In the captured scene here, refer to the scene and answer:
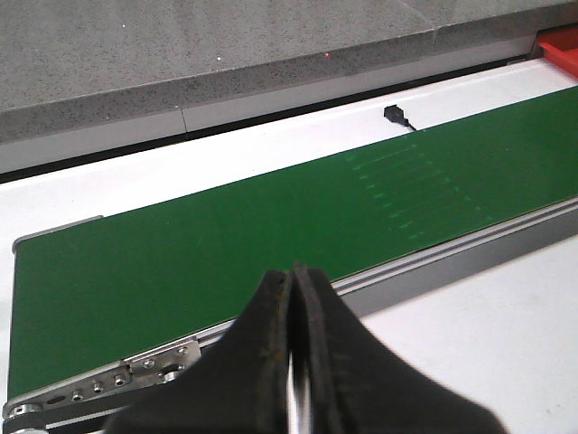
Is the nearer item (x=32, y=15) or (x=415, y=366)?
(x=415, y=366)

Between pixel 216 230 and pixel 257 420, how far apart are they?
0.354 metres

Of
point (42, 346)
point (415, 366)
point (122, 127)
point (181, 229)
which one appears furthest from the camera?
point (122, 127)

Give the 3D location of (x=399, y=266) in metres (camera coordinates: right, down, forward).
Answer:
(0.094, 0.059, 0.378)

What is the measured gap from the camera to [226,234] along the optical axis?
0.400 m

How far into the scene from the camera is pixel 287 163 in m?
0.575

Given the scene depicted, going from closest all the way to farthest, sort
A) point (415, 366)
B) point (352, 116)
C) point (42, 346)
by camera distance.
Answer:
point (42, 346) → point (415, 366) → point (352, 116)

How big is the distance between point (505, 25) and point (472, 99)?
123 millimetres

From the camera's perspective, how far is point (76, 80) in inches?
21.68

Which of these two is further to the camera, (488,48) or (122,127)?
(488,48)

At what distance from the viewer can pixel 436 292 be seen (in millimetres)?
429

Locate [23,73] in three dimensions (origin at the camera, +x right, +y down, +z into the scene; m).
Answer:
(-0.336, -0.156, 0.565)

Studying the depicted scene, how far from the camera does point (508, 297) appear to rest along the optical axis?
422 mm

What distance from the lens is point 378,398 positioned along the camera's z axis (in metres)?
0.063

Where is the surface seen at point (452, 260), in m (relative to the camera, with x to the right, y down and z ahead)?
(0.148, 0.058, 0.406)

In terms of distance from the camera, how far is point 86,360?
0.319 metres

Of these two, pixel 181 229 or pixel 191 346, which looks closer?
pixel 191 346

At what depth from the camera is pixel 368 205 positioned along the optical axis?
1.376 feet

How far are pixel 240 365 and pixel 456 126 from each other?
0.484m

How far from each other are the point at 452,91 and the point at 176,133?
420 millimetres

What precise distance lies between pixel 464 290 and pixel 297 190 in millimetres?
188

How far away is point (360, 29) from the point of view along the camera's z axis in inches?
24.92

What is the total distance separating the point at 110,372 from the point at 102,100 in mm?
339
